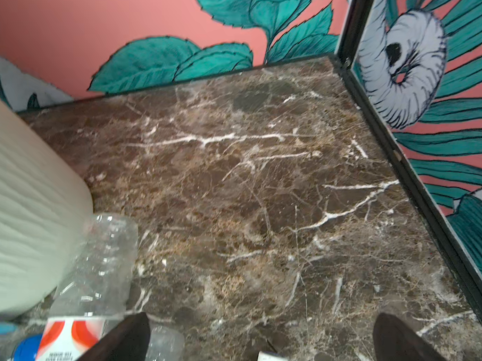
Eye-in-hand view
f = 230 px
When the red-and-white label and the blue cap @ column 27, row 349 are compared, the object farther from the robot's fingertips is the blue cap.
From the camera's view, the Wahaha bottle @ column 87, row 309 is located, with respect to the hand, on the left.
